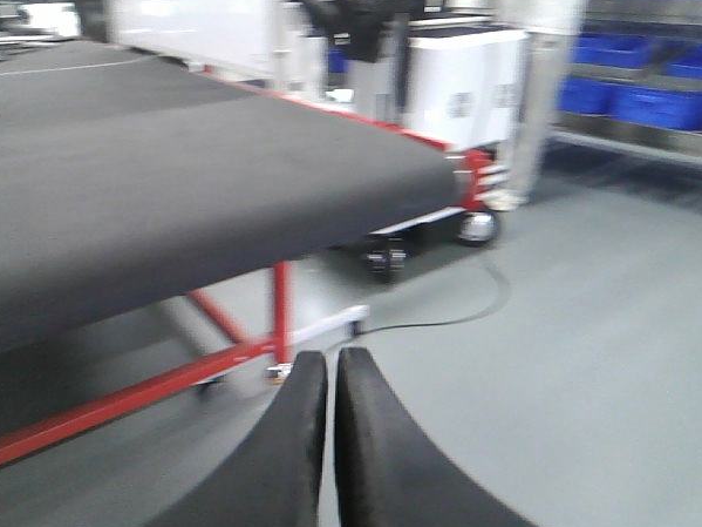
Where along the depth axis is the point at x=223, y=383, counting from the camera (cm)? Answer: About 158.1 centimetres
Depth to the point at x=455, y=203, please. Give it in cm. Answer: About 89.6 centimetres
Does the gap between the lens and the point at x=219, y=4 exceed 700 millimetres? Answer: Yes
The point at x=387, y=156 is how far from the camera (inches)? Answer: About 34.1 inches
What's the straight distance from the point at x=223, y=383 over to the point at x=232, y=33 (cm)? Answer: About 92.3 centimetres
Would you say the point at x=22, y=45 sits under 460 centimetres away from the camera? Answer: Yes
